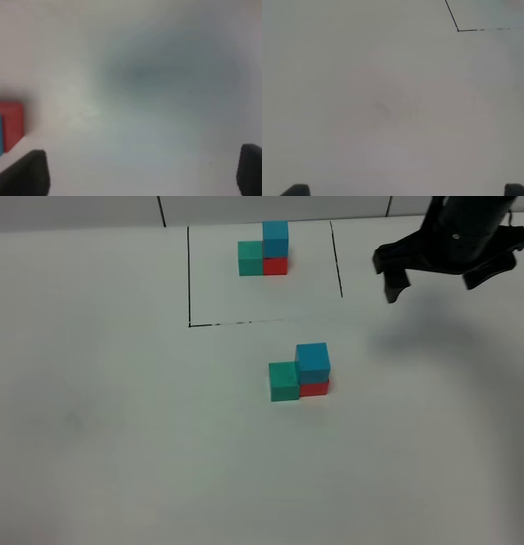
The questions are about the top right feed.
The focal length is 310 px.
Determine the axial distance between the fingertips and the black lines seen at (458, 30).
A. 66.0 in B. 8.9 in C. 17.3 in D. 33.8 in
C

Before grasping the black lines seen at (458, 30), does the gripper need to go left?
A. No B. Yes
A

